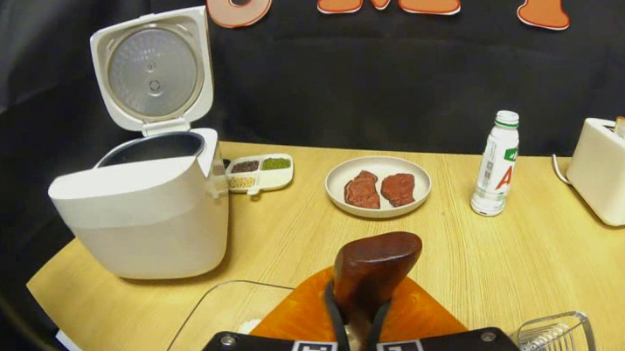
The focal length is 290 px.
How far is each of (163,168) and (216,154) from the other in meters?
0.151

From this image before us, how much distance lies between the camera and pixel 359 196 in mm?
511

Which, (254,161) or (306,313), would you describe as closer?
(306,313)

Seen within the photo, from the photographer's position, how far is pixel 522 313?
0.225 metres

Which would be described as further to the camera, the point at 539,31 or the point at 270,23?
the point at 270,23

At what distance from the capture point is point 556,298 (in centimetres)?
22.0

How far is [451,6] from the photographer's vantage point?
0.487 metres

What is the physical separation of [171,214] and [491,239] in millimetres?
439

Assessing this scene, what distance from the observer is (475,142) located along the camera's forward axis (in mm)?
660

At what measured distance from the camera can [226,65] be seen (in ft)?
2.614

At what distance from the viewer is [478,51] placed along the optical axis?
20.69 inches

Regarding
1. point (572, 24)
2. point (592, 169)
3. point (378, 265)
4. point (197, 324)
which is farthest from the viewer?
point (572, 24)

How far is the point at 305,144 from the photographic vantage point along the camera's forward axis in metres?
0.856

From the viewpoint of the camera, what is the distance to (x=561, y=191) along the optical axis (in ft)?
1.349

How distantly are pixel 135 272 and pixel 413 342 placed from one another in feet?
1.269

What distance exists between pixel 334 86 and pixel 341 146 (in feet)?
0.653

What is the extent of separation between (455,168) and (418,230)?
25.0cm

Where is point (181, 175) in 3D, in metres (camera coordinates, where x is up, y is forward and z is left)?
(-0.005, 0.283, 0.143)

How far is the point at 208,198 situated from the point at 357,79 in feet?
1.723

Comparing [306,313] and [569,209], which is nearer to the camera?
[306,313]

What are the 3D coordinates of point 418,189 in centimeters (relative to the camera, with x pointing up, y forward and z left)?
(-3.5, 50.8, -19.9)

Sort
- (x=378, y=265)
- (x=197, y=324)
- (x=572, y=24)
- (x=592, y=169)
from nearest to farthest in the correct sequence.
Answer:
(x=378, y=265), (x=197, y=324), (x=592, y=169), (x=572, y=24)

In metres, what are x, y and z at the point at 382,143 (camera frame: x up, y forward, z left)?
(0.100, 0.763, -0.194)
